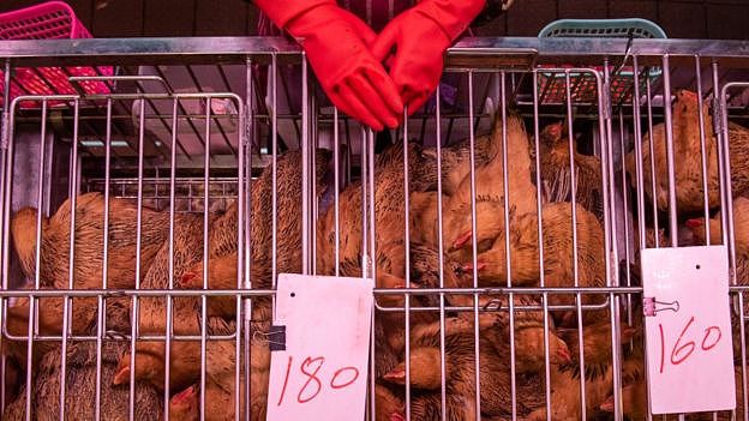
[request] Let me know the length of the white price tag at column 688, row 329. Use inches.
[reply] around 9.3 inches
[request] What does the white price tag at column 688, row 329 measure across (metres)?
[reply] Approximately 0.121 metres.
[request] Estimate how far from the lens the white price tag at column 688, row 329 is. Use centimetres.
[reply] It's roughly 182.3 centimetres from the lens.
